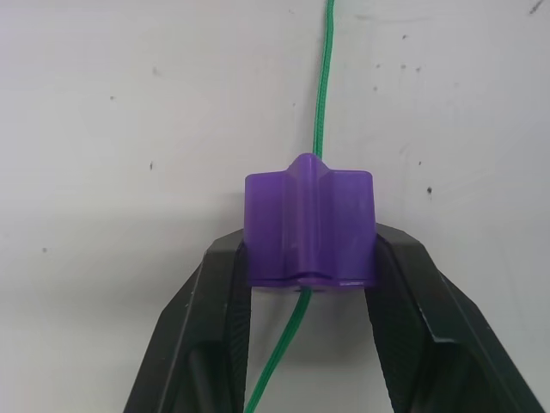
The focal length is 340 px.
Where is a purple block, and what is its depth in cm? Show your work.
Position in the image: (310, 231)
Edge pixels: (309, 154), (309, 286)
Span in the image = 286 − 154 = 132 px
Physical span ≈ 3.1 cm
Distance from the camera = focal length × physical span / span in the image = 340 × 3.1 / 132 = 8.0 cm
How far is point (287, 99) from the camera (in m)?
0.120
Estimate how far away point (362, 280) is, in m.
0.079
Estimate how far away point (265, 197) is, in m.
0.088
